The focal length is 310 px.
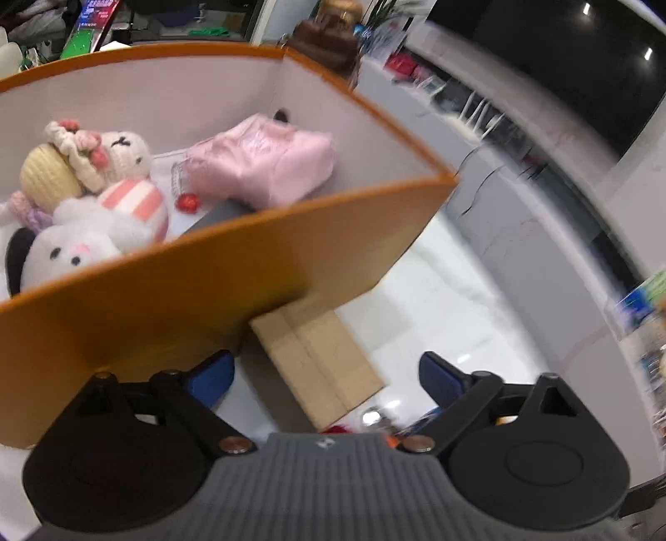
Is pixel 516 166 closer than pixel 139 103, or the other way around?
pixel 139 103

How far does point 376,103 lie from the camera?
144.0 centimetres

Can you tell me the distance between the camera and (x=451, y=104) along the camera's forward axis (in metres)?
1.303

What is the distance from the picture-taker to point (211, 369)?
11.1 cm

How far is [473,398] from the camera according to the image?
76 millimetres

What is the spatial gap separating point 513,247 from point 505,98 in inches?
28.97

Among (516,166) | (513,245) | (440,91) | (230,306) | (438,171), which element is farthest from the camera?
(440,91)

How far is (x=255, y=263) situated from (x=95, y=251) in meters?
0.077

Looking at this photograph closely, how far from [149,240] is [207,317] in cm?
5.5

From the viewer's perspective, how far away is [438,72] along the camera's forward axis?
4.437ft

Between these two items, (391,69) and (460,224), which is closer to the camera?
(460,224)

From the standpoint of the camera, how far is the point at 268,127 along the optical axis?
0.229 m

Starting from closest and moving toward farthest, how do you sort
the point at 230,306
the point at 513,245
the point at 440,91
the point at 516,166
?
the point at 230,306 < the point at 513,245 < the point at 516,166 < the point at 440,91

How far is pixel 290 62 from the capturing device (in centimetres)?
23.9

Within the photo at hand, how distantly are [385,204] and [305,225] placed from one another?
45 mm

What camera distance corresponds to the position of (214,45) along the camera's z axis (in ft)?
0.630

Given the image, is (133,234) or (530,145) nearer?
(133,234)

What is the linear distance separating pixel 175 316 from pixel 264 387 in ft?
0.235

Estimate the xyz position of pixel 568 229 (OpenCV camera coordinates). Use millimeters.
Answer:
(1034, -223, 1032)

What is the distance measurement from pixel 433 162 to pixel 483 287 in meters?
0.195

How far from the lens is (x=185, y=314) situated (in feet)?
0.335

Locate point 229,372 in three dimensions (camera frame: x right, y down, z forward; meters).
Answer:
(-0.042, 0.039, 0.125)

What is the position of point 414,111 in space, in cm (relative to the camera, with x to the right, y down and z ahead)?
(40.7, -79.2, 126.6)
